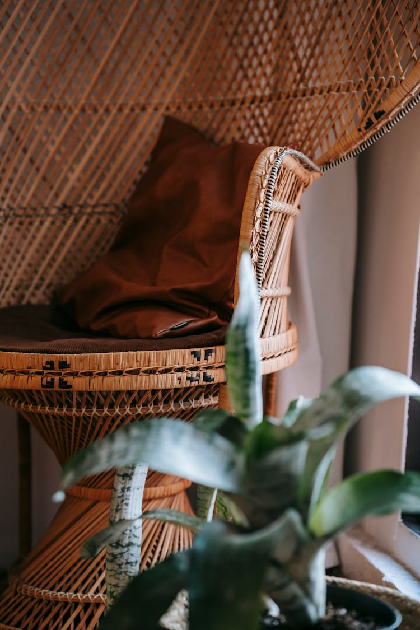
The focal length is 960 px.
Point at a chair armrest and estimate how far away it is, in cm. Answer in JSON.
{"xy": [274, 228], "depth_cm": 148.5}
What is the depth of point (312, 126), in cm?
169.7
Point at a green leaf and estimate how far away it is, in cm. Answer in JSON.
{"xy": [162, 454], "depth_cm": 90.6}
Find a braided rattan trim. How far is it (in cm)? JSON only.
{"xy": [147, 491], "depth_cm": 156.5}
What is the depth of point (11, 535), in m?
1.971
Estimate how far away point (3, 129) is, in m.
1.816
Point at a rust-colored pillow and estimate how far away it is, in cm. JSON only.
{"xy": [171, 243], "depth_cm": 165.6}
